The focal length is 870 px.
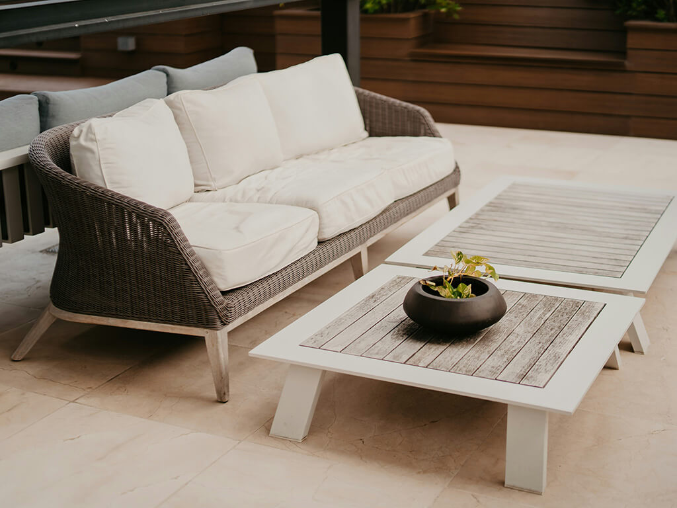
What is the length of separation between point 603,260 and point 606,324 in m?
0.63

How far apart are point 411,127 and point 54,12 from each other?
205 cm

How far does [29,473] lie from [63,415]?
1.04 ft

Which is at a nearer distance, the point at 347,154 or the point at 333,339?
the point at 333,339

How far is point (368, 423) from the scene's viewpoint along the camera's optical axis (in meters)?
2.47

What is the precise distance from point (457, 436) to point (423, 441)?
0.10 m

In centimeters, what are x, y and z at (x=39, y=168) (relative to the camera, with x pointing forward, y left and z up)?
(270, 93, 27)

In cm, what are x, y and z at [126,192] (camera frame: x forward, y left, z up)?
(279, 68, 20)

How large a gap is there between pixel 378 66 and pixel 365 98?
295 centimetres

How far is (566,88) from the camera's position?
6.74m

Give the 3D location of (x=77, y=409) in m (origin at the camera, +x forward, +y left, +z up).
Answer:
(2.55, 0.77, -0.46)

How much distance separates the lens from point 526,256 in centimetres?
308

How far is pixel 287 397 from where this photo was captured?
7.80 ft

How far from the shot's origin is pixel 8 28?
8.34 feet

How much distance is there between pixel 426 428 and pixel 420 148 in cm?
185

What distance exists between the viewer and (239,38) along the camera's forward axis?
8.64 m

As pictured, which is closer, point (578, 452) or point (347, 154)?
point (578, 452)

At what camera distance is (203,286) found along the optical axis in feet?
8.33

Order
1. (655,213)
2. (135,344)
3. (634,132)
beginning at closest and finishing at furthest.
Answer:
(135,344) < (655,213) < (634,132)

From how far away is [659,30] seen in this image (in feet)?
20.7

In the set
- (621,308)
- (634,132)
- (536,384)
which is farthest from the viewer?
(634,132)

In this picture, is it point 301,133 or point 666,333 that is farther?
point 301,133

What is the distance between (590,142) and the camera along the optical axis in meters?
6.45
